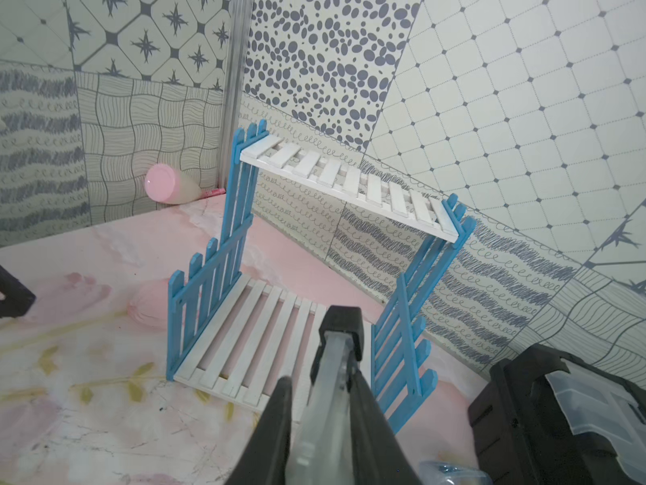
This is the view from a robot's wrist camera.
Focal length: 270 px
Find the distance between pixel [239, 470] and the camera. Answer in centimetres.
6.0 cm.
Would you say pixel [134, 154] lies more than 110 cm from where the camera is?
No.
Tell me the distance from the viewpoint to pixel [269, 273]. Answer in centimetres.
59.1 cm.
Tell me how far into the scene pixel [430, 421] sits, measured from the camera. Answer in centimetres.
44.0 cm.
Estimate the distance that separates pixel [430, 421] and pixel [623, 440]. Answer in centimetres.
21.9 cm.
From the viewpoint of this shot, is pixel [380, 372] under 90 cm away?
Yes.
